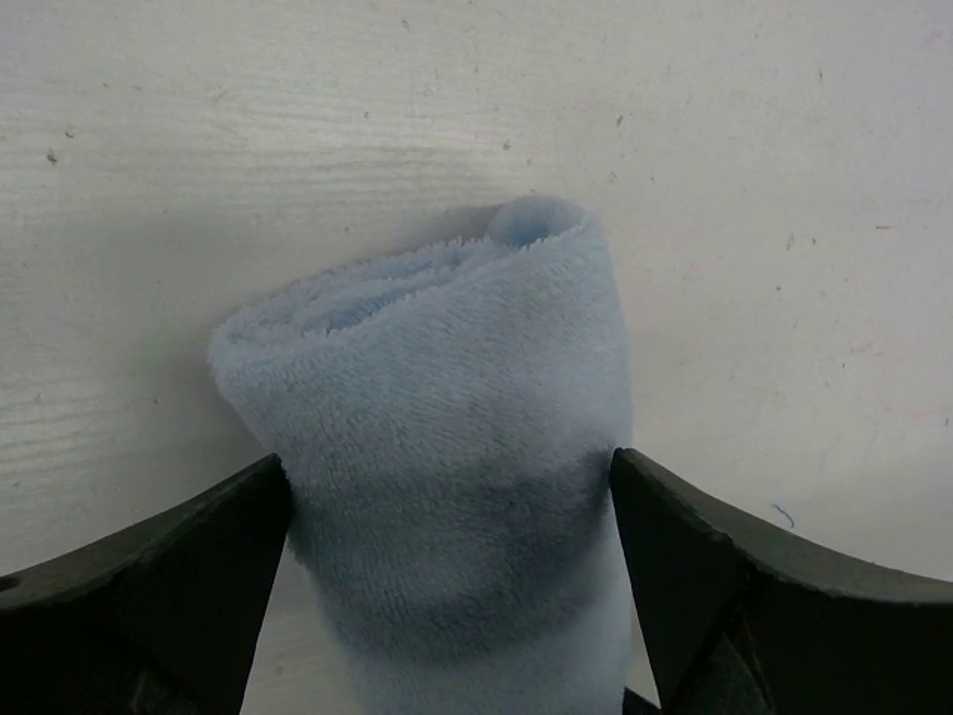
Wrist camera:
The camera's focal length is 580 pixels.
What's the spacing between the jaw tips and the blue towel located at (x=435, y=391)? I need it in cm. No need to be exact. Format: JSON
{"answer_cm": 3}
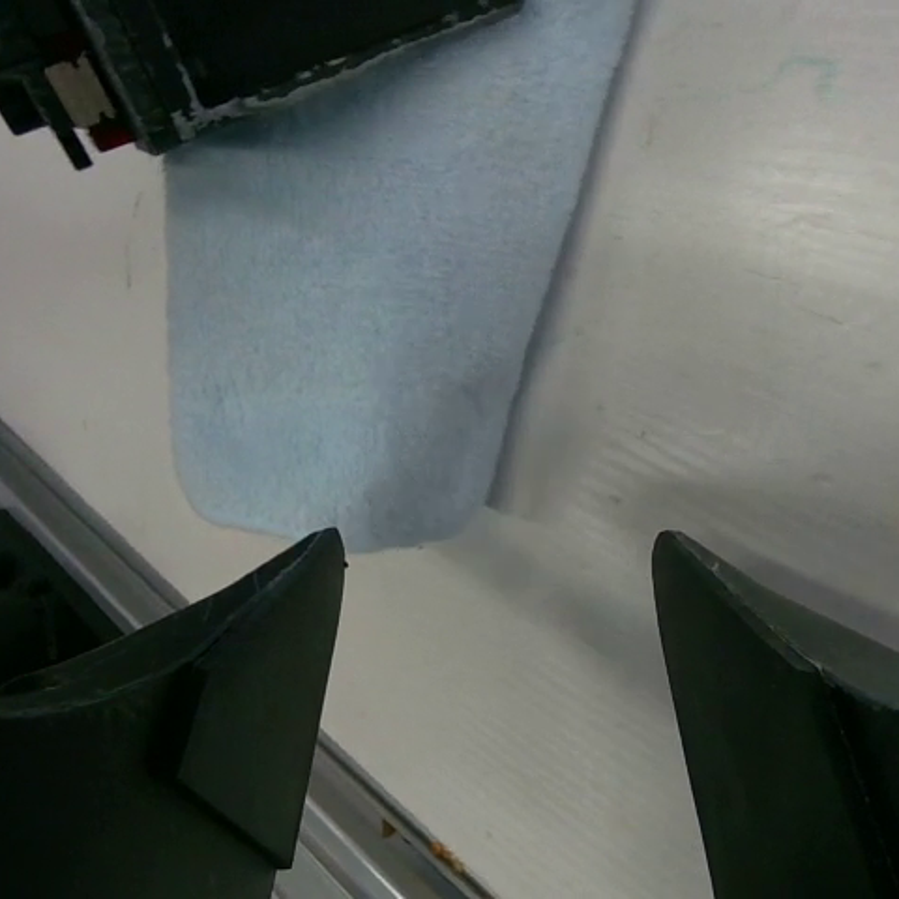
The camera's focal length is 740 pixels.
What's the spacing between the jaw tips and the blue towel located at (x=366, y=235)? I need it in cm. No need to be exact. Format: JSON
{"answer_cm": 8}
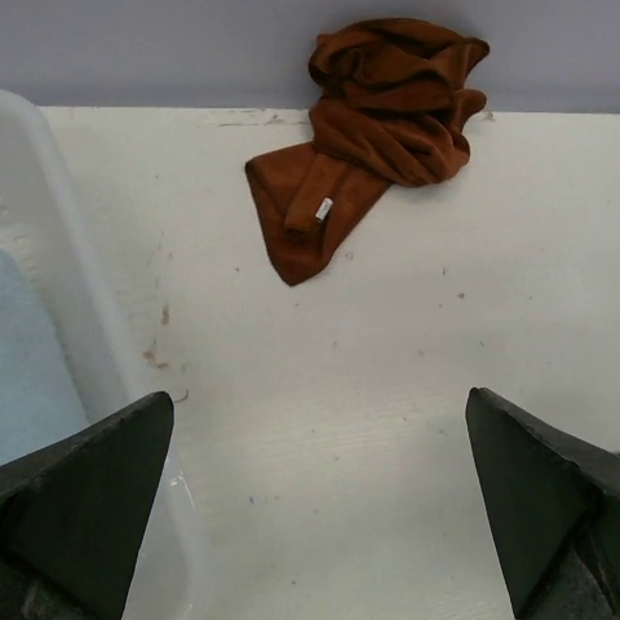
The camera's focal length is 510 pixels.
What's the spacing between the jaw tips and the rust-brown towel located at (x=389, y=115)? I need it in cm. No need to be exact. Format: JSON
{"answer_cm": 37}
